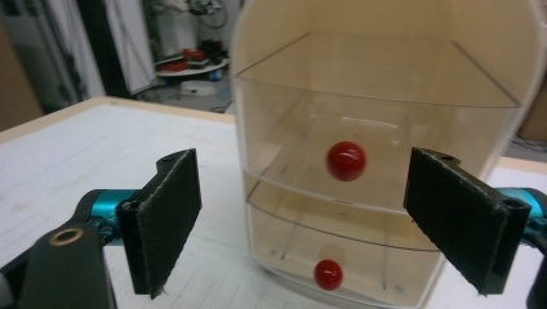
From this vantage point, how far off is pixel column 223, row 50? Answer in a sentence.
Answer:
Measured from the camera, pixel column 223, row 50 is 278.3 cm away.
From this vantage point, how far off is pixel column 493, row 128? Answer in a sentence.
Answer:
Measured from the camera, pixel column 493, row 128 is 12.2 cm away.
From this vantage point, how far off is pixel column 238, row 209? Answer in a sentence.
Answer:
Measured from the camera, pixel column 238, row 209 is 29.2 cm away.
